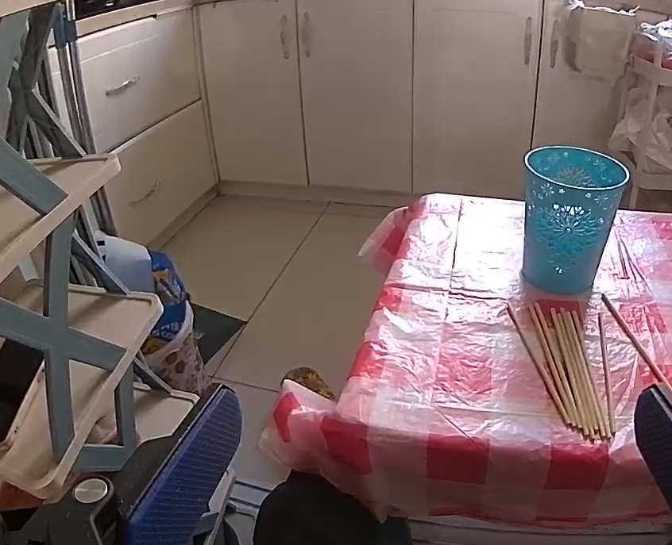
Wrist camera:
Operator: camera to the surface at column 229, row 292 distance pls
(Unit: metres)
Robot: I'd estimate 1.376 metres.
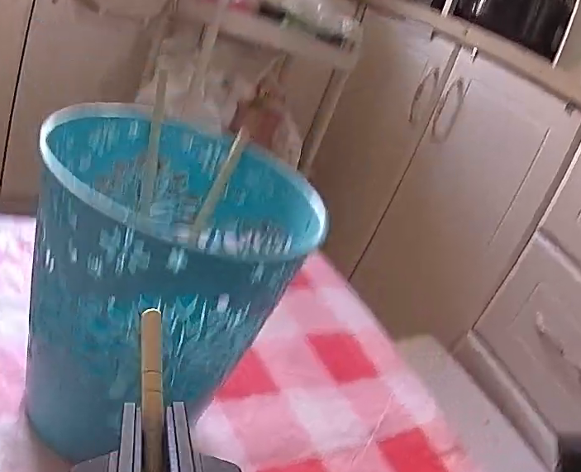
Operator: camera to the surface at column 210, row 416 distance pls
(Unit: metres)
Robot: I'd estimate 0.310 metres.
